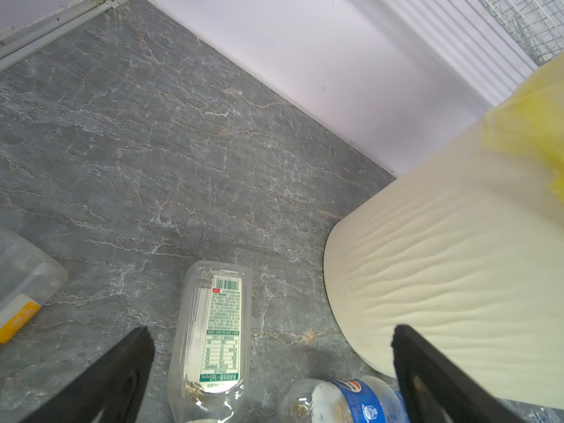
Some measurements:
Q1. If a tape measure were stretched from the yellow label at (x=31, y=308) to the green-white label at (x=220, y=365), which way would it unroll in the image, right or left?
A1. right

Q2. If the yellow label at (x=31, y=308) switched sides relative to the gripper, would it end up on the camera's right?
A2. yes

